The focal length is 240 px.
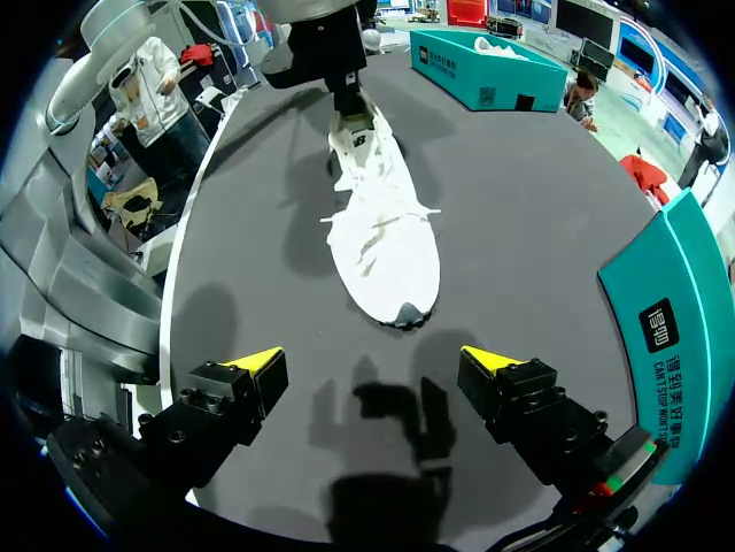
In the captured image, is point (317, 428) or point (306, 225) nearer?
point (317, 428)

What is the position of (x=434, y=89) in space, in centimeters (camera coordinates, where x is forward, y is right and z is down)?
(48.3, 16.3, -44.5)

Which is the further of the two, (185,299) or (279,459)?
(185,299)

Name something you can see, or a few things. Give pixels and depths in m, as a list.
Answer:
- shoe (379, 230): 0.214 m

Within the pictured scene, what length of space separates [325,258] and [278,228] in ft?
0.306

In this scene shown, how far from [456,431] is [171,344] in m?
0.393

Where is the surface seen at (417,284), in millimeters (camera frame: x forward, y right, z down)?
(196, 38, 16)

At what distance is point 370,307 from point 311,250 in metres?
0.127

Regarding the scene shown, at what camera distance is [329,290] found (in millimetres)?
269

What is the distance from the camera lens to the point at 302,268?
28.7cm

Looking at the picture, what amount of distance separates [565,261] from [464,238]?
14.6 cm

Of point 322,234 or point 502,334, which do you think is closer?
point 502,334

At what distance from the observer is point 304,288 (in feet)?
0.900

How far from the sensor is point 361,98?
0.238 m

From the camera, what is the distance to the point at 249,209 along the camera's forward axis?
35.3 centimetres

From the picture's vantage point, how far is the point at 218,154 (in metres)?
0.483

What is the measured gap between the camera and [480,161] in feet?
1.099

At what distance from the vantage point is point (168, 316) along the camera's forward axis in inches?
11.31
